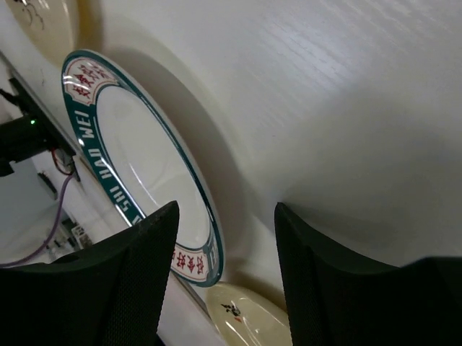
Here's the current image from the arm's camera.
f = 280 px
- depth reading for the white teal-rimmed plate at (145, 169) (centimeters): 24.3
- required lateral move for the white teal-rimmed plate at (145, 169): left
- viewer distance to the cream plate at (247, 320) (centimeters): 24.8
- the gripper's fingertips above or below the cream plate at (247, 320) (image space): above
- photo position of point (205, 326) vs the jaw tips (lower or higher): lower
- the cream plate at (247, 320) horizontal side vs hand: right
